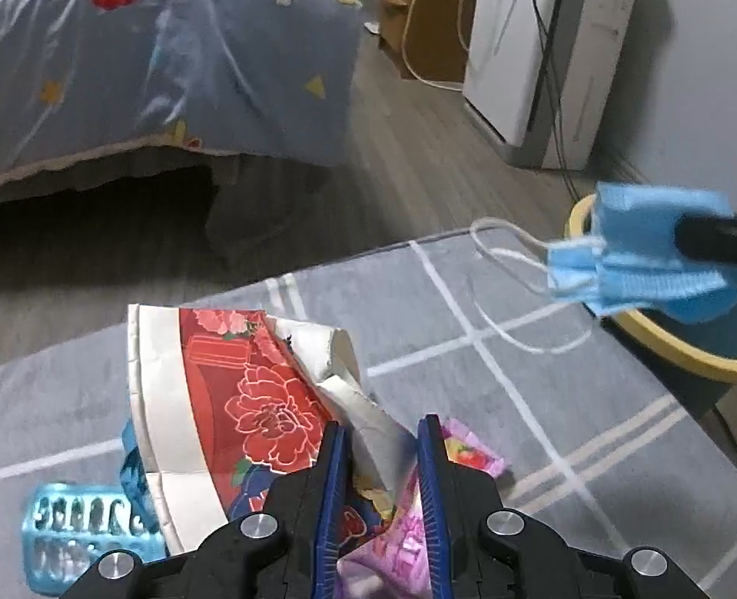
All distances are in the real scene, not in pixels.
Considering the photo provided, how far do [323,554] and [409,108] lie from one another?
4.522 ft

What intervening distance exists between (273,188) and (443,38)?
105.3cm

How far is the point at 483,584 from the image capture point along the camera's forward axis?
6.3 centimetres

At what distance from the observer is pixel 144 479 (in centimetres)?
22.1

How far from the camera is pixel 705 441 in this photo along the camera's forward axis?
277 millimetres

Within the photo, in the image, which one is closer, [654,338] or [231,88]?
[654,338]

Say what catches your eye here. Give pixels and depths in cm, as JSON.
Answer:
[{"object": "crushed paper cup", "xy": [239, 396], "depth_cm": 12.6}]

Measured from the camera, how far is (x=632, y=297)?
17.1 cm

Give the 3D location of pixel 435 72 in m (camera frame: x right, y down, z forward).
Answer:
(0.227, -0.793, 1.507)

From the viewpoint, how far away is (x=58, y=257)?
0.735 meters

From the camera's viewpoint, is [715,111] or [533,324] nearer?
[533,324]

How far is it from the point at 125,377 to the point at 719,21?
1.111 meters

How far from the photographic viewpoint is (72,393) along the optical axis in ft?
0.932

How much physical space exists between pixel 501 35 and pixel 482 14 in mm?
134

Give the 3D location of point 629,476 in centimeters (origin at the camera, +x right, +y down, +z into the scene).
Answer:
(17.2, 11.6, 26.2)

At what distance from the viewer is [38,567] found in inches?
7.45

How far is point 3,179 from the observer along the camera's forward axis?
582 mm

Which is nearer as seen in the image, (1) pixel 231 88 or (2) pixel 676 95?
(1) pixel 231 88
